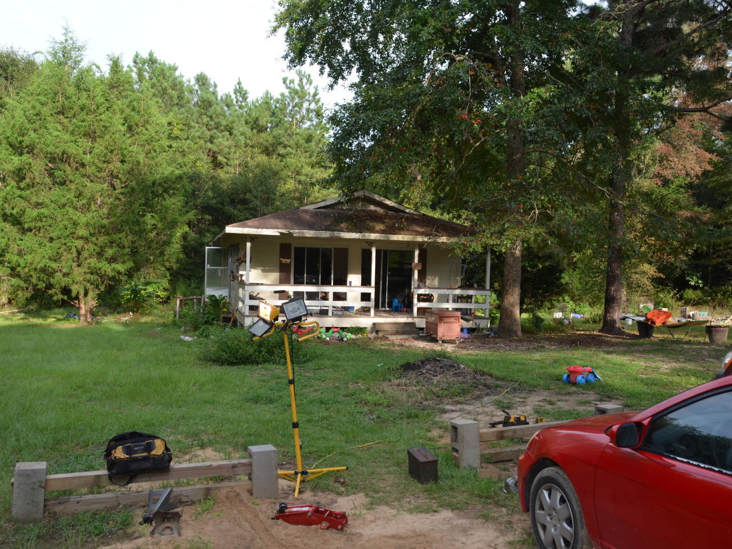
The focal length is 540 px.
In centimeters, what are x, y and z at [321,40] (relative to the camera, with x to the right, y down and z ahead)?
(-146, -769, 1786)

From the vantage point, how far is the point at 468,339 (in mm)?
15131

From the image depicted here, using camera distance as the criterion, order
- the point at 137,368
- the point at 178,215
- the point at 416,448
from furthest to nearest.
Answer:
the point at 178,215 → the point at 137,368 → the point at 416,448

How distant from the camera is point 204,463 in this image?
418 cm

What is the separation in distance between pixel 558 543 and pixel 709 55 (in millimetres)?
16719

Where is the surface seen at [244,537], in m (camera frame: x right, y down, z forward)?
(-0.82, 1.79, 3.69)

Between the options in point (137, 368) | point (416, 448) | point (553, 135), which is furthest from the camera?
point (553, 135)

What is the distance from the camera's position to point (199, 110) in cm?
3300

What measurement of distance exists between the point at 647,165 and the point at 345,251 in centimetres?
1601

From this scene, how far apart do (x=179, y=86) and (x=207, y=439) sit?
3119 cm

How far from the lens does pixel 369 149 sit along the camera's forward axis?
14.5 m

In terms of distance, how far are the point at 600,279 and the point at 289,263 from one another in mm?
13138

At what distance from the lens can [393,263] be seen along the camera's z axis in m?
18.4

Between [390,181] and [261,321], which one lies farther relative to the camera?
[390,181]

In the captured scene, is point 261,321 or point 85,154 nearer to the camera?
point 261,321

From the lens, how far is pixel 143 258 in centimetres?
1889

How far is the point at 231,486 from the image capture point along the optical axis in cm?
431

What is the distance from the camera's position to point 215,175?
97.2 ft

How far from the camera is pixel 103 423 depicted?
6172mm

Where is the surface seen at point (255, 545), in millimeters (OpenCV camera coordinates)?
(-734, 1798, 3616)

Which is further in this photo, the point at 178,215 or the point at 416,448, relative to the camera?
the point at 178,215

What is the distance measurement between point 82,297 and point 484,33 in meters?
15.1

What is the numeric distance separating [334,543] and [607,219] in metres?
14.2
